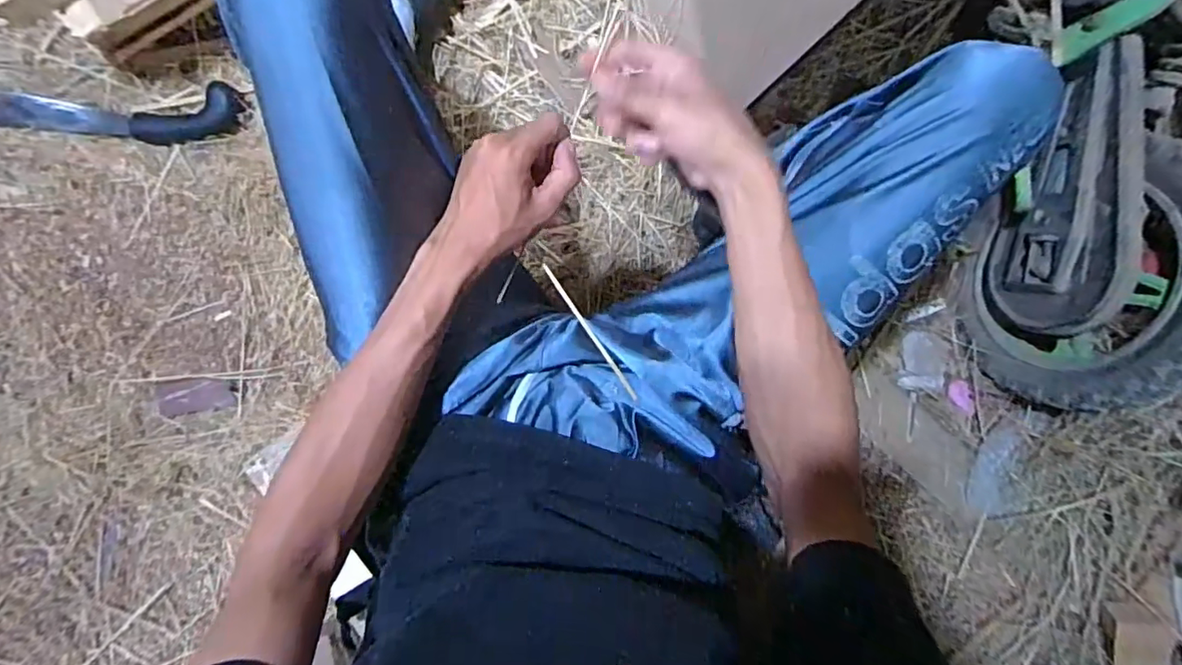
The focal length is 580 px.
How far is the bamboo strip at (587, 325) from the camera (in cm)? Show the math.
Edge pixels: (542, 263), (638, 399)
True size ~ 13.5 cm
Size in pixels = sqrt((638 - 542)**2 + (399 - 263)**2) = 166 px
Distance from the camera = focal length * true size / size in pixels = 580 * 13.5 / 166 = 47.2 cm
